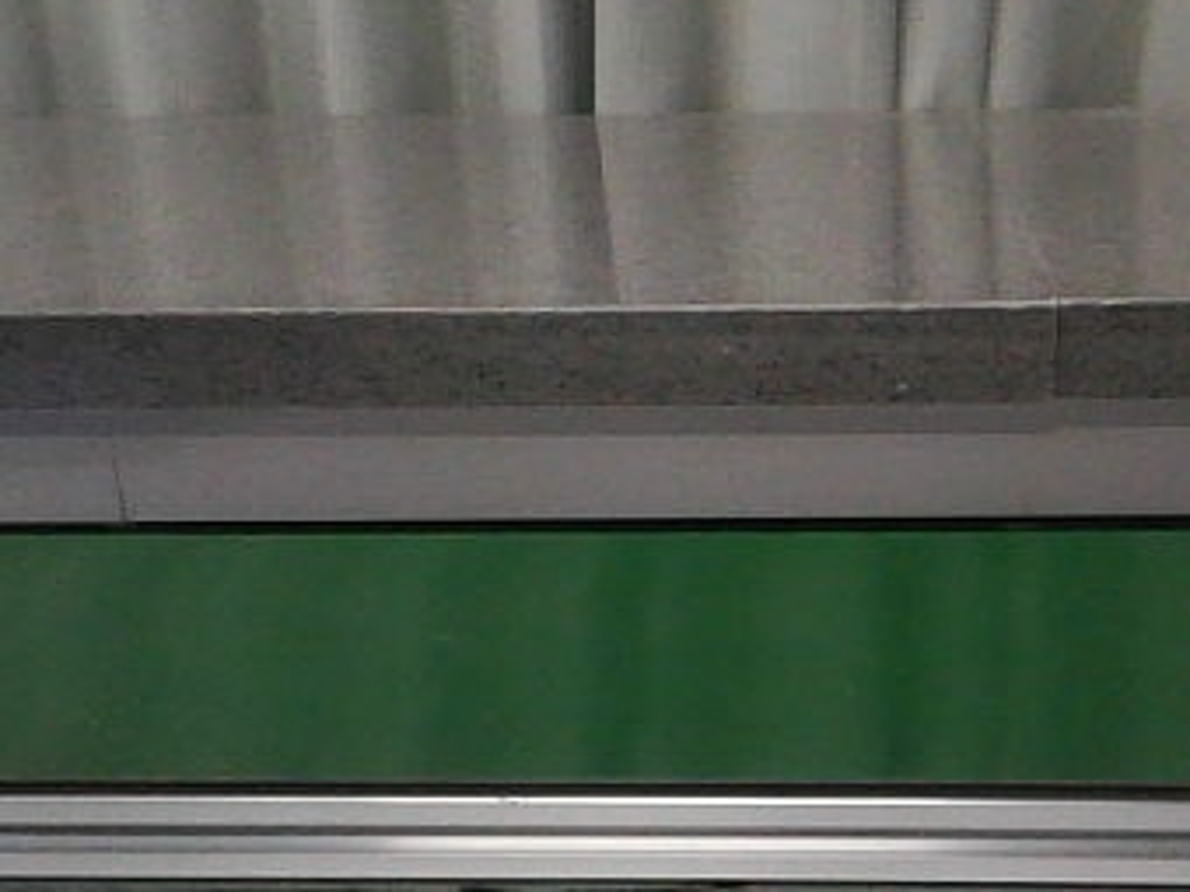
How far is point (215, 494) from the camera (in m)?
0.699
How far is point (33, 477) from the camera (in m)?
0.704
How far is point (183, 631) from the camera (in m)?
0.435
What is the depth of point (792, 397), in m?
0.672
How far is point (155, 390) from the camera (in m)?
0.670
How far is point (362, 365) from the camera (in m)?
0.657
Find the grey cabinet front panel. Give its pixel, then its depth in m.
(666, 459), 0.692 m
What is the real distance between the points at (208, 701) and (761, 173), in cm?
93.8
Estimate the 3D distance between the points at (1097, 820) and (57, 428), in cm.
51.0
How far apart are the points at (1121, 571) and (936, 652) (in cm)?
7.1
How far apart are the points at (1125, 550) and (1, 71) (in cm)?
113.2
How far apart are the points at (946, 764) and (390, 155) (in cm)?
103.6
